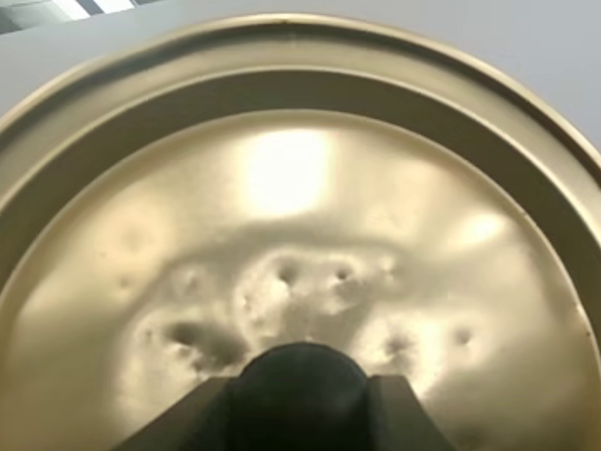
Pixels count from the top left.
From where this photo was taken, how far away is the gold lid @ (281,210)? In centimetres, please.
approx. 15.8 cm
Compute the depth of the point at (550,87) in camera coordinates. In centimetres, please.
approx. 40.7 cm
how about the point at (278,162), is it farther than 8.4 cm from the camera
yes
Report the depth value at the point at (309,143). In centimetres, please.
approx. 16.2 cm
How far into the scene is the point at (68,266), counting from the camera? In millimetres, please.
approx. 157 mm
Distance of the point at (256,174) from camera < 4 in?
no
